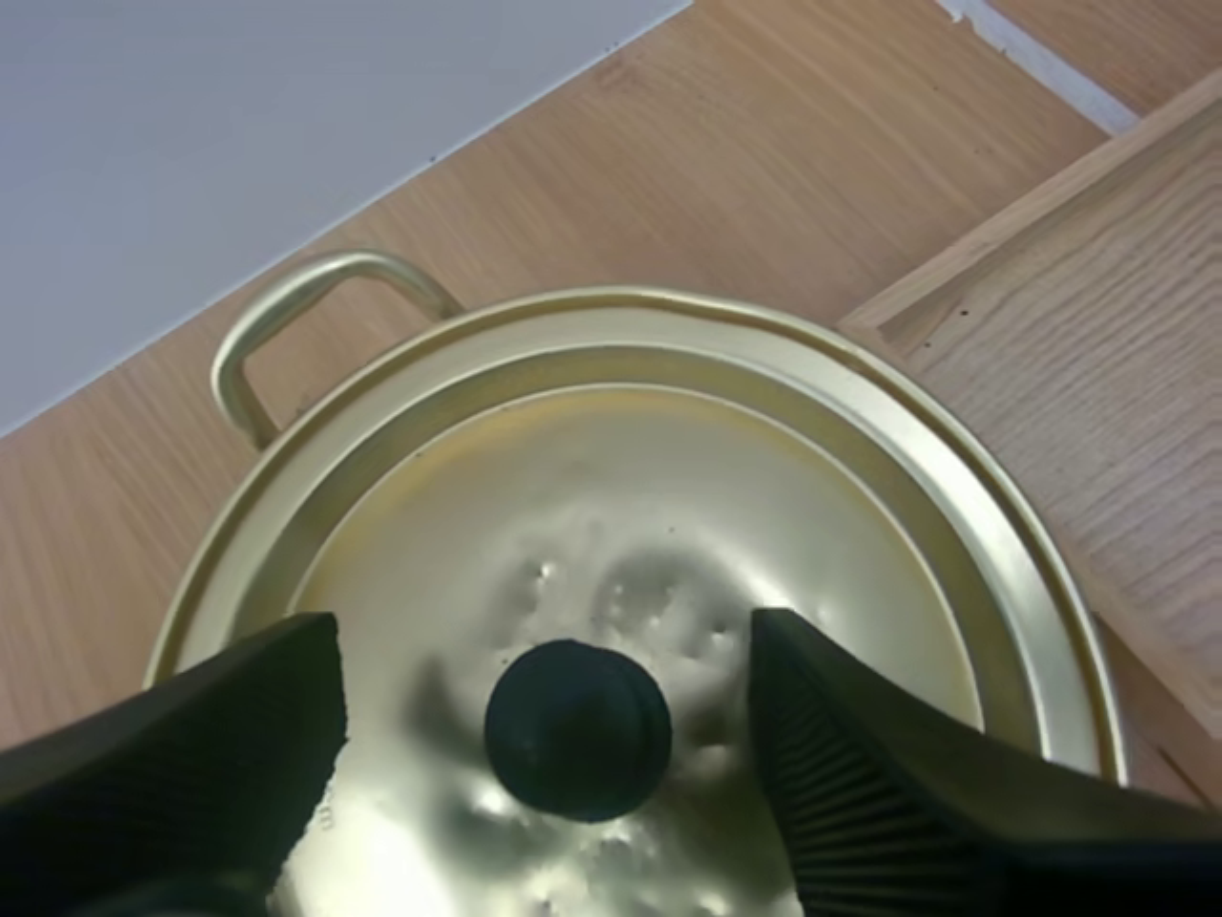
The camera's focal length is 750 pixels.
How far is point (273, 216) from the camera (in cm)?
26.8
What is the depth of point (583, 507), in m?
0.140
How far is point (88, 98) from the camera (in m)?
0.308
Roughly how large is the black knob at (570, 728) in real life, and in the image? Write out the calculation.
True size ≈ 3.0 cm
Opposite edges: (487, 703), (668, 759)
Size in the image = √((668 − 487)² + (759 − 703)²) = 189 px
